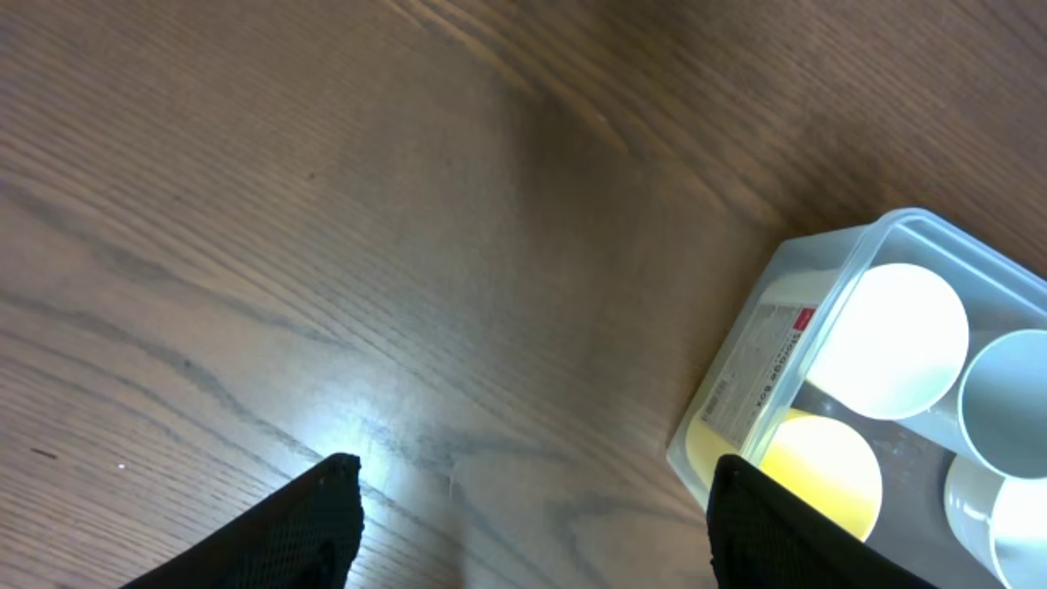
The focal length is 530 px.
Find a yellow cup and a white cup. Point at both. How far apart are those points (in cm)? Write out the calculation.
Yellow cup: pixel (820, 460), depth ≈ 25.5 cm
White cup: pixel (987, 419), depth ≈ 27.1 cm
Gap in the image plane ≈ 9.6 cm
Depth gap = 27.1 − 25.5 = 1.6 cm
Total distance = √(gap in the image plane² + depth gap²) = √(9.6² + 1.6²) = 9.7 cm
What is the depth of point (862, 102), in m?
0.334
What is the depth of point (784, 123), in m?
0.330
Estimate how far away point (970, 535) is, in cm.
33.2
